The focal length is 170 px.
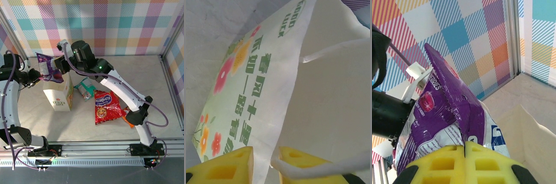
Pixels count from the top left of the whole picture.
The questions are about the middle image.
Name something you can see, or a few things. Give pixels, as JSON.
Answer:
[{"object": "white cord handle", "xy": [344, 45]}]

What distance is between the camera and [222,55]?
0.344 meters

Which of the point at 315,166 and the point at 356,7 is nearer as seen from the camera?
the point at 315,166

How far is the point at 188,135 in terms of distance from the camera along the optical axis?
312mm

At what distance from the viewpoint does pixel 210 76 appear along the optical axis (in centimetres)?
33.2

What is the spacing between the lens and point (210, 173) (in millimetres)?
65

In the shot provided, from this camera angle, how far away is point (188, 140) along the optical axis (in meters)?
0.312

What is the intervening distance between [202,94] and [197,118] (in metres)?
0.048

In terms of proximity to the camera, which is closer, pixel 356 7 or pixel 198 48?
pixel 198 48

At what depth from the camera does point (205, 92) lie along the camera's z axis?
32.7cm

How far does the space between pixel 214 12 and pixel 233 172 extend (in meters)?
0.345

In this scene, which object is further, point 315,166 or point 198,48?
point 198,48

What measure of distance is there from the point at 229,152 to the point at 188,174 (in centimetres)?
2.2

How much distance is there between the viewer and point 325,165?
6.9 centimetres

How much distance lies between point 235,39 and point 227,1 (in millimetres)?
80

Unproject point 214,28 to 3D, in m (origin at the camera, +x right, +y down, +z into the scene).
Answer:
(-0.130, -0.131, 0.333)

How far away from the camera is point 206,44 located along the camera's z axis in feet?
1.067

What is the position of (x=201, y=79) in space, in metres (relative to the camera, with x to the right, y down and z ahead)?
(-0.152, -0.024, 0.322)
